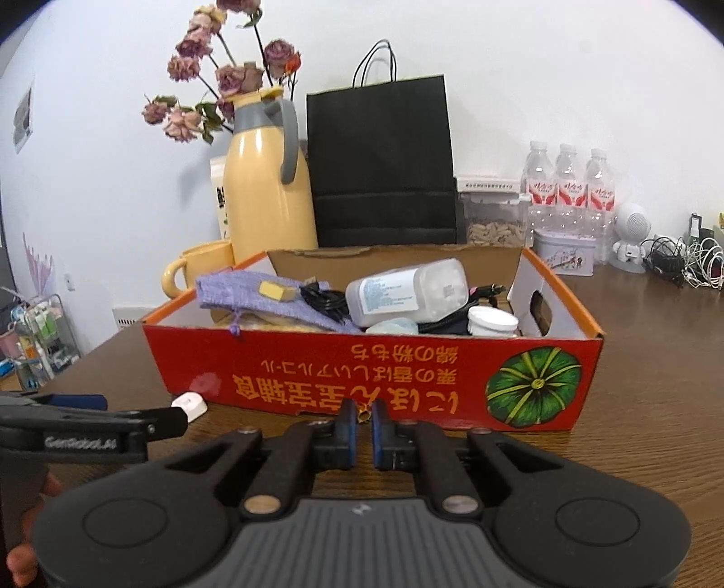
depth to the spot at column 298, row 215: 0.469 metres.
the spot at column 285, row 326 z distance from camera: 0.245 metres.
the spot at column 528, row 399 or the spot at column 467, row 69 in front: The spot at column 528, row 399.
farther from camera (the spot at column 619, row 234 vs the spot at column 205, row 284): The spot at column 619, row 234.
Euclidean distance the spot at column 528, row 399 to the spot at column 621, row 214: 0.540 metres.
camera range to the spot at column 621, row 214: 0.463 metres.
